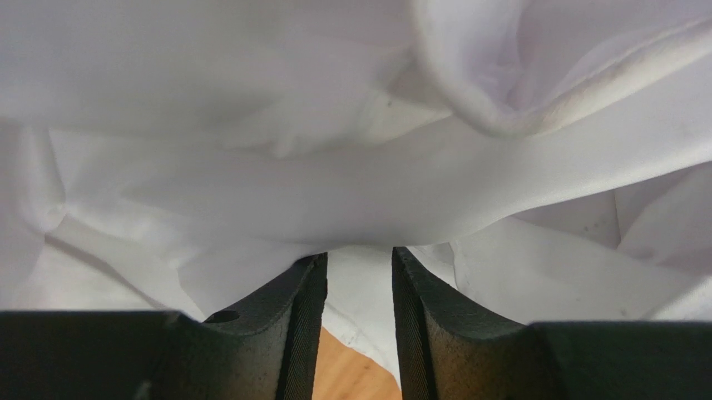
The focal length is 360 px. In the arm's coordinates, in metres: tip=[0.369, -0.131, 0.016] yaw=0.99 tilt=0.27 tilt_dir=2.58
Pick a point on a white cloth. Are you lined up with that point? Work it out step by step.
White cloth: at (164, 90)
Going straight down, the gripper lands at: (359, 248)
Gap right in the image ≈ -0.065 m
Gap up in the image ≈ 0.064 m
Image right, in the arm's axes = (cos(yaw), sin(yaw)) = (cos(0.99), sin(0.99)) = (0.549, 0.836)
Image up, in the arm's axes = (-sin(yaw), cos(yaw)) = (-0.836, 0.549)
Move = gap right × image right + gap up × image up = -0.065 × (0.549, 0.836) + 0.064 × (-0.836, 0.549) = (-0.089, -0.019) m
Goal = tip + move = (0.369, -0.131) + (-0.089, -0.019) = (0.280, -0.150) m
Length of the move = √((-0.089)² + (-0.019)²) = 0.091 m
Lined up (within 0.02 m)? 0.091 ≥ 0.02, so no
